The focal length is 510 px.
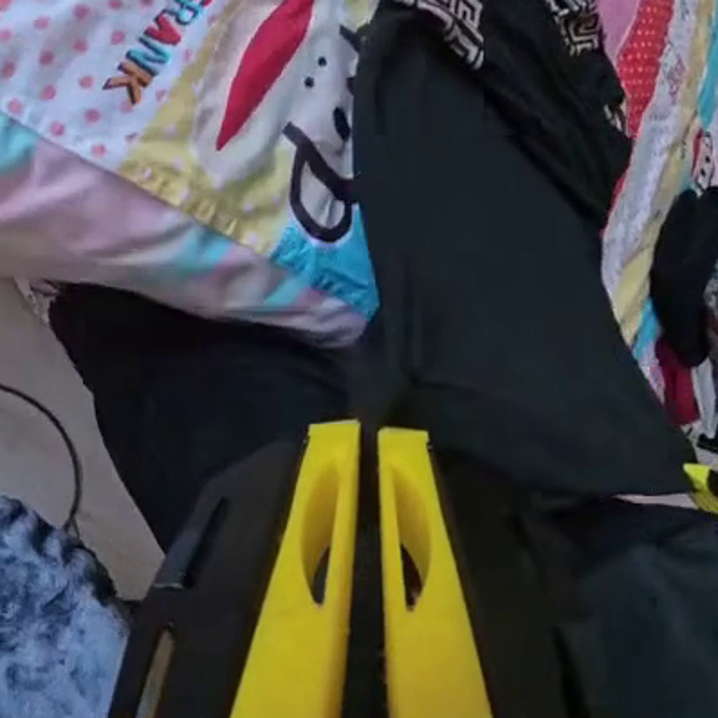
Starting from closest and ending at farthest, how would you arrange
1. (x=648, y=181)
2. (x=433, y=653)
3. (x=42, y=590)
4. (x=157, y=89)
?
(x=433, y=653) → (x=157, y=89) → (x=42, y=590) → (x=648, y=181)

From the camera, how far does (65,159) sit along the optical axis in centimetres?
24.6

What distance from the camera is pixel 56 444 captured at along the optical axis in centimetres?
77.8

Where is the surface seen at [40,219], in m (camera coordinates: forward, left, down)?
(0.269, 0.189, -0.089)

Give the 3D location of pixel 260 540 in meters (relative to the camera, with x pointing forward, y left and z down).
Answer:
(0.086, 0.018, 0.032)

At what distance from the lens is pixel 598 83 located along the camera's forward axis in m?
0.55

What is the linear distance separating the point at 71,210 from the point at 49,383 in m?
0.64

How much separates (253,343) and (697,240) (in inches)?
30.20

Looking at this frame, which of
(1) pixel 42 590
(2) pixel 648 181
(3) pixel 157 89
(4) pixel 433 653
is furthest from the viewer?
(2) pixel 648 181

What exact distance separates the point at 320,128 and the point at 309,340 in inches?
6.23

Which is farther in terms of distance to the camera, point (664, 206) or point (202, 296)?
point (664, 206)

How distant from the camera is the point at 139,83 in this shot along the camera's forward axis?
25.5 cm

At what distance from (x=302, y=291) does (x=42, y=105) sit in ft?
0.67

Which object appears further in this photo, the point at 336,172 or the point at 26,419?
the point at 26,419

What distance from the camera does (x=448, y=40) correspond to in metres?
0.35

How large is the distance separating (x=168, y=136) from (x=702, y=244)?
2.720 ft

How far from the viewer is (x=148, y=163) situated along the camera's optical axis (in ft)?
0.88

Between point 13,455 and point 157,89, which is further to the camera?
point 13,455

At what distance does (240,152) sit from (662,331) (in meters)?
0.81

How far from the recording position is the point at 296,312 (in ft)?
1.22

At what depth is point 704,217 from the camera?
2.486ft

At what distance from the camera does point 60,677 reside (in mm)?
357

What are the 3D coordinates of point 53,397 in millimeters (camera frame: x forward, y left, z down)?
(781, 523, 50)
